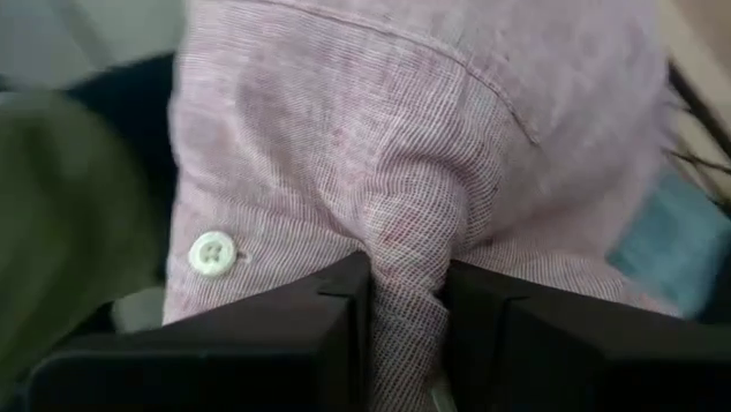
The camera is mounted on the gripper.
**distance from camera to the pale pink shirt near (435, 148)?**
8.9 cm

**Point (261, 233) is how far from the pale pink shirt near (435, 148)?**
5.1 cm

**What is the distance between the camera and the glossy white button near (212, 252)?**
9.9 cm

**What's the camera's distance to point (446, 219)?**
9.0 cm

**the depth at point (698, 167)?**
23.5 cm

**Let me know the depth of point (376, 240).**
9.0 cm

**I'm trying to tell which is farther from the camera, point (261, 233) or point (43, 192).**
point (43, 192)

